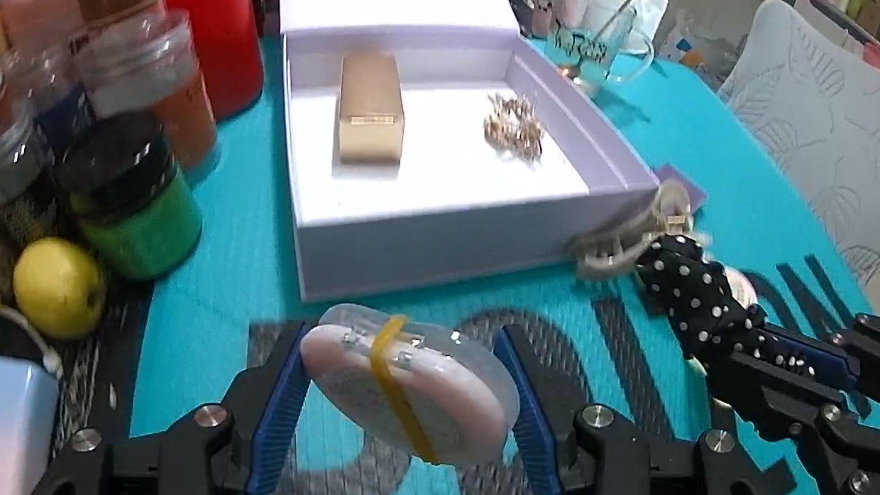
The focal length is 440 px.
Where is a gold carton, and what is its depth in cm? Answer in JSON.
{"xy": [370, 108], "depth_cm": 29.1}
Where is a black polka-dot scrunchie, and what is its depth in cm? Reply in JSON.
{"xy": [693, 292], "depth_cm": 11.2}
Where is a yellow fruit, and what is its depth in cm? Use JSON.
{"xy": [57, 285], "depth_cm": 17.1}
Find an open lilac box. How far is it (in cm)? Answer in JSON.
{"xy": [437, 250], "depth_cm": 22.6}
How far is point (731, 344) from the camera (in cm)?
10.5
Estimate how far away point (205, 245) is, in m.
0.25
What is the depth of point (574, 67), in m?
0.40
